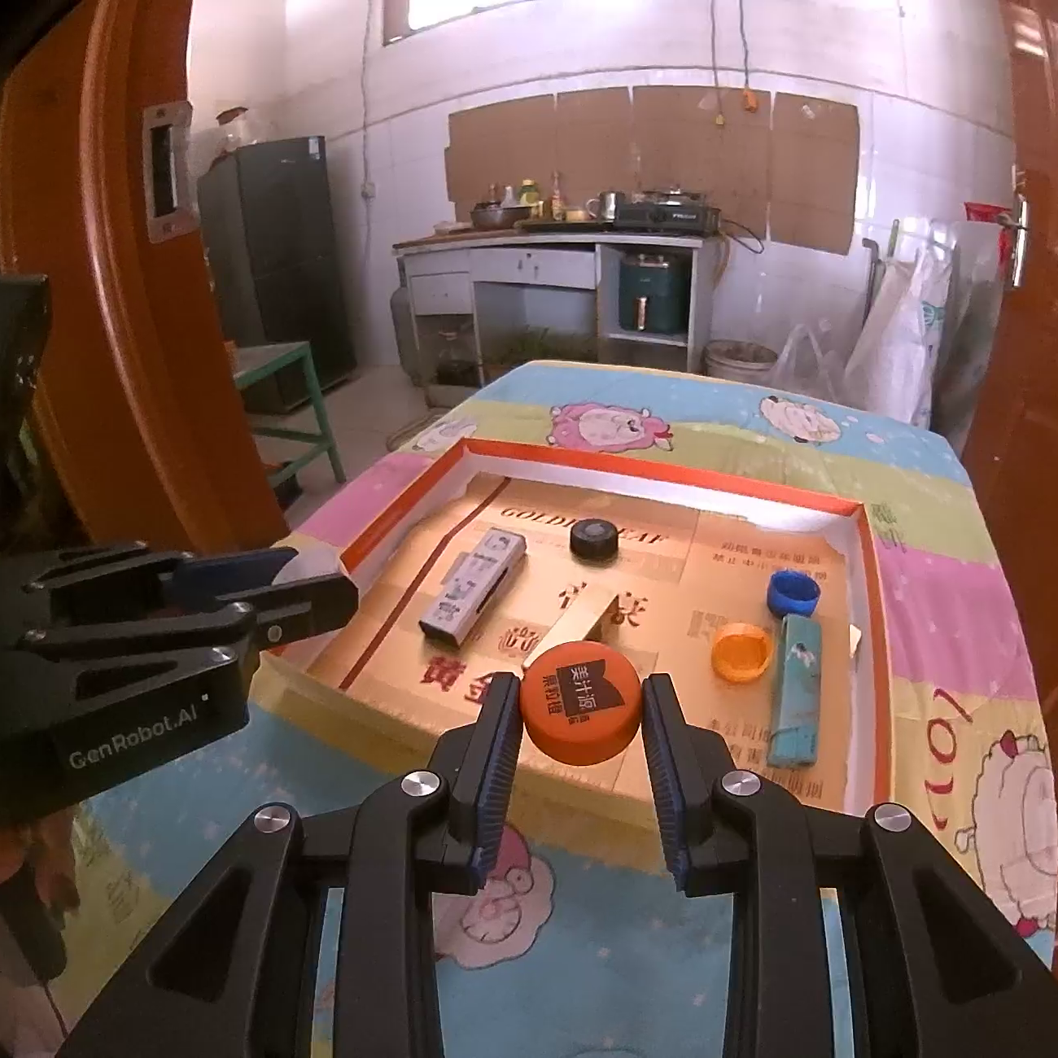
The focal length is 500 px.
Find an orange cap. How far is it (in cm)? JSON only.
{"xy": [580, 714], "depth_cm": 11.1}
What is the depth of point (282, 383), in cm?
204.4
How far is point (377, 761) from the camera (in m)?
0.206
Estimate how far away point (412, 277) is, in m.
1.700
